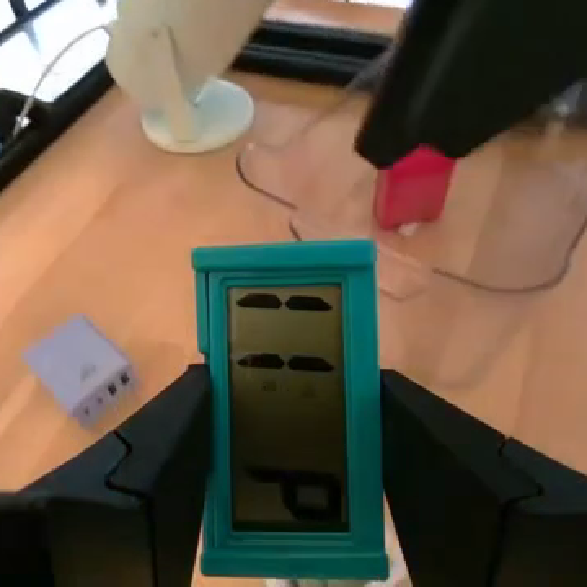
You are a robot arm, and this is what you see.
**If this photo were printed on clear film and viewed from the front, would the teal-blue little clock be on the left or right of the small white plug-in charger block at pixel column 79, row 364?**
right

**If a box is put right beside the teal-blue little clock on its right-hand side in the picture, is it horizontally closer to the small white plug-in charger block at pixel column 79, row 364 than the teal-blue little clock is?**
no

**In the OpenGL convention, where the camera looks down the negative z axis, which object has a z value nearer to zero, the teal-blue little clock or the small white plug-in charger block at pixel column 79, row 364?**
the teal-blue little clock

